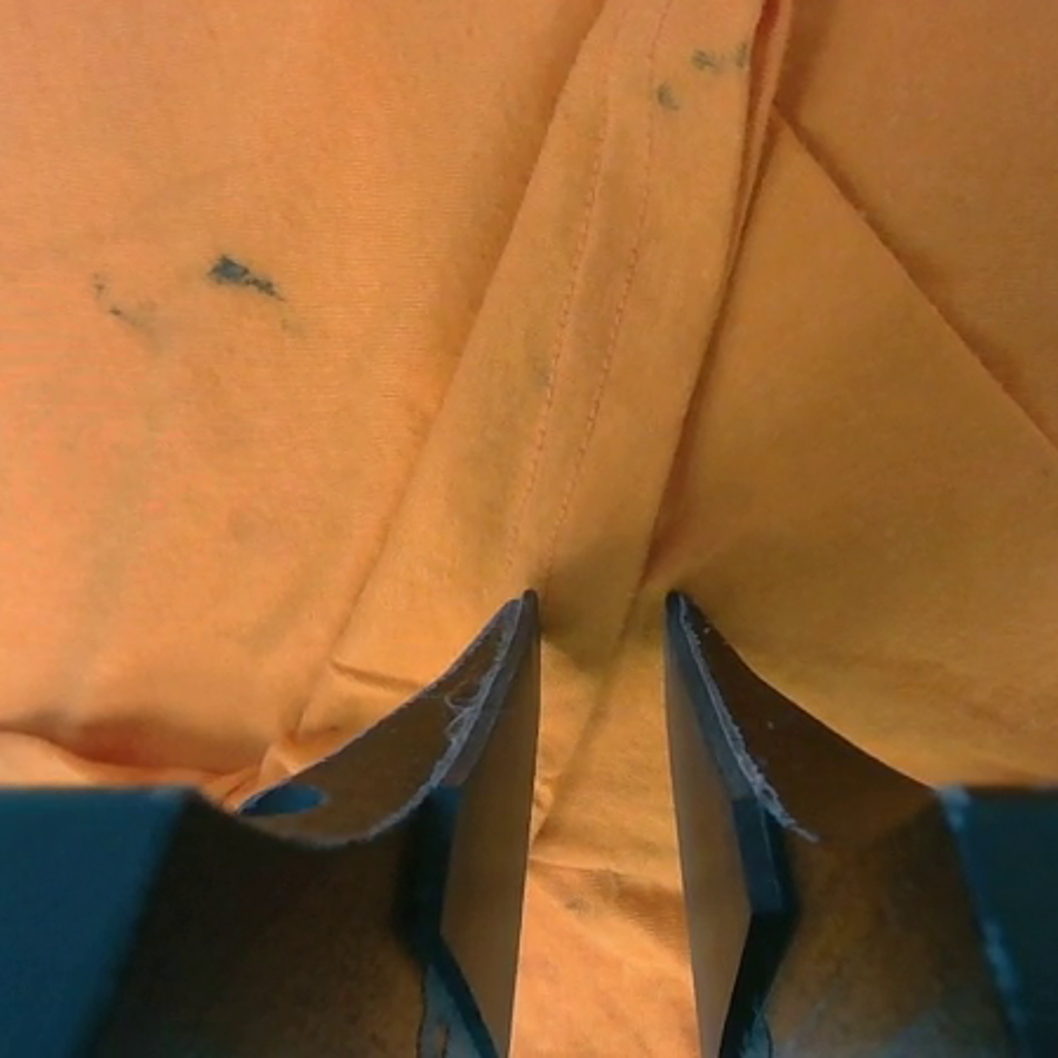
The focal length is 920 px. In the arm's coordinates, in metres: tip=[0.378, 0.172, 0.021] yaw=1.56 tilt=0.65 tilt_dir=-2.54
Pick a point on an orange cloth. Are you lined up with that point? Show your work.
Orange cloth: pixel (880, 292)
Where the gripper would land if lowered vertically: (610, 612)
Error right in the picture: about 0.038 m
Error up in the picture: about 0.053 m
Picture right, in the arm's axes = (cos(yaw), sin(yaw)) = (cos(1.56), sin(1.56)) = (0.011, 1.000)
Picture up, in the arm's axes = (-sin(yaw), cos(yaw)) = (-1.000, 0.011)
Move = error right * picture right + error up * picture up = 0.038 * (0.011, 1.000) + 0.053 * (-1.000, 0.011) = (-0.053, 0.039) m
Goal = tip + move = (0.378, 0.172) + (-0.053, 0.039) = (0.325, 0.211) m
Distance to move = sqrt((-0.053)^2 + 0.039^2) = 0.066 m
Lined up (within 0.02 m)? 0.066 >= 0.02, so no
